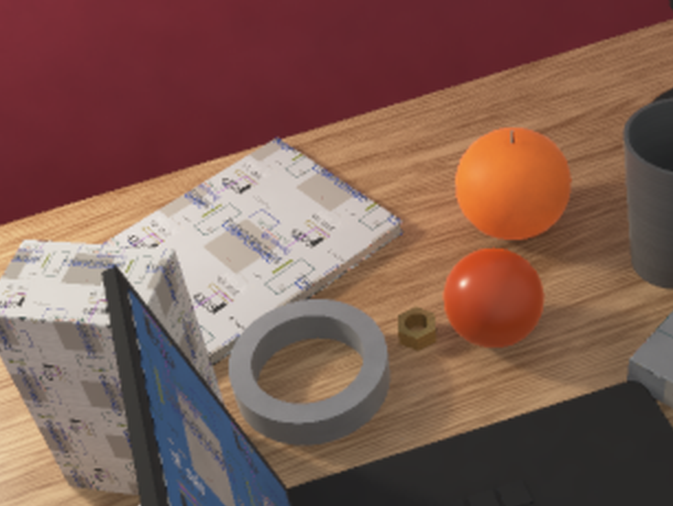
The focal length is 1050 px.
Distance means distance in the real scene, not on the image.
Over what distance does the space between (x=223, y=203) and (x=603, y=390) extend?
1.114 feet

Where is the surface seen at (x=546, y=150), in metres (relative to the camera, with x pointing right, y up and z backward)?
(0.149, 0.073, -0.746)

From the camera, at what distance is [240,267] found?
0.79 meters

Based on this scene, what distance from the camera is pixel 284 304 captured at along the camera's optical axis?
2.416ft

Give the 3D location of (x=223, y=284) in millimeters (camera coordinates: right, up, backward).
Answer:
(-84, -23, -777)

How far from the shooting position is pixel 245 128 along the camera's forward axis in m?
1.10

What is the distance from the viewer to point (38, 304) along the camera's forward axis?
22.18 inches

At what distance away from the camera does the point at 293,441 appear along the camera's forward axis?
2.218 feet

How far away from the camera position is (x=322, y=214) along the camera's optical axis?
2.686 ft

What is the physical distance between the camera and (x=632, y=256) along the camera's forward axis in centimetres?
74.5

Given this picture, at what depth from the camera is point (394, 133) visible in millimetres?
899

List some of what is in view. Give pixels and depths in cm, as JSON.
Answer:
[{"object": "box", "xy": [75, 348], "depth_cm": 56.6}, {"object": "nut", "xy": [416, 337], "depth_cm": 71.3}]
